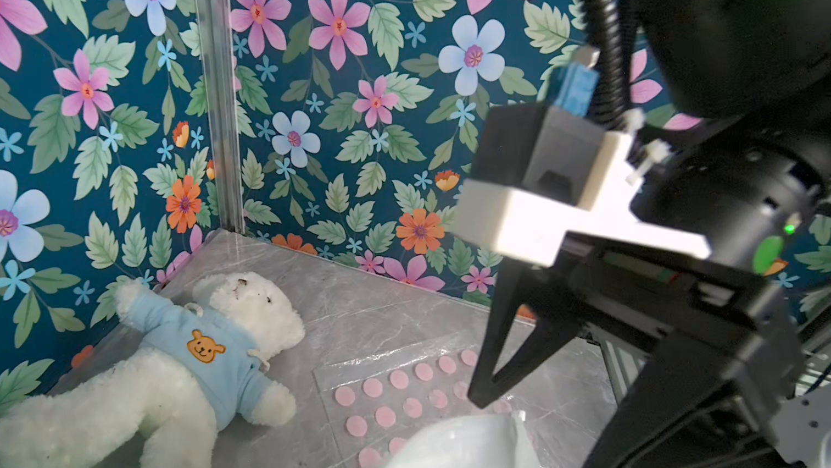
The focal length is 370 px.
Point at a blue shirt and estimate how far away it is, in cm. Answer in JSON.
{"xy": [207, 343], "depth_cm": 40.1}
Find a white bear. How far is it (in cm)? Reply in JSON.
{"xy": [152, 396], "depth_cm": 35.7}
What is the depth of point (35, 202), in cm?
38.0
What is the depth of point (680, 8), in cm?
12.3
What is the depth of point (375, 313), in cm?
60.6
